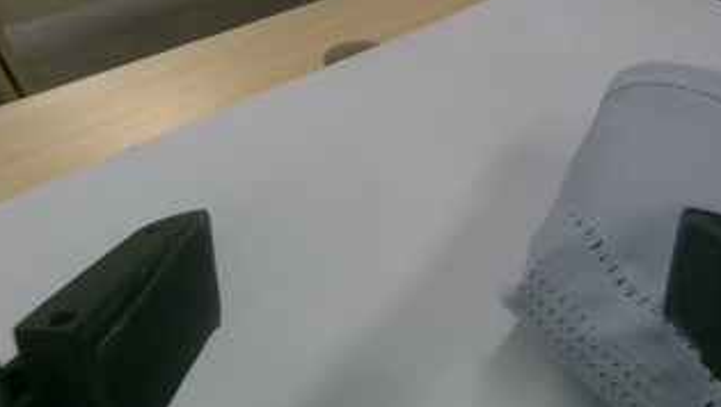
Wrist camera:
- the cloth at <651, 174> z-depth: 13.2 cm.
- the spot at <94, 44> depth beyond the spot at <541, 355>: 136.4 cm.
- z offset the spot at <385, 5> from the spot at <456, 113>: 12.6 cm.
